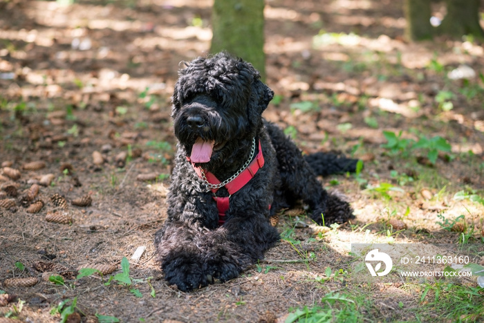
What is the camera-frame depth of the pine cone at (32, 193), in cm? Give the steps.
Edges: (38, 184), (29, 200)
Actual span across the line of sight ≈ 18.8 cm
Apparent span = √((38 − 29)² + (200 − 184)²) = 18 px
Focal length ≈ 450 px
Distance from the camera = focal length × actual span ÷ apparent span = 450 × 18.8 ÷ 18 = 470.0 cm
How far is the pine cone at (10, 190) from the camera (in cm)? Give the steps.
Edges: (1, 189), (17, 189)
Actual span across the line of sight ≈ 16.6 cm
Apparent span = 17 − 1 = 16 px
Distance from the camera = focal length × actual span ÷ apparent span = 450 × 16.6 ÷ 16 = 466.9 cm
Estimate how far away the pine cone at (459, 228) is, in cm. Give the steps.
Edges: (450, 228), (466, 228)
Actual span across the line of sight ≈ 15.1 cm
Apparent span = 466 − 450 = 16 px
Distance from the camera = focal length × actual span ÷ apparent span = 450 × 15.1 ÷ 16 = 424.7 cm
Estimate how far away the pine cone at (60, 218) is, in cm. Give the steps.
Edges: (45, 216), (73, 219)
Actual span across the line of sight ≈ 27.2 cm
Apparent span = √((73 − 45)² + (219 − 216)²) = 28 px
Distance from the camera = focal length × actual span ÷ apparent span = 450 × 27.2 ÷ 28 = 437.1 cm
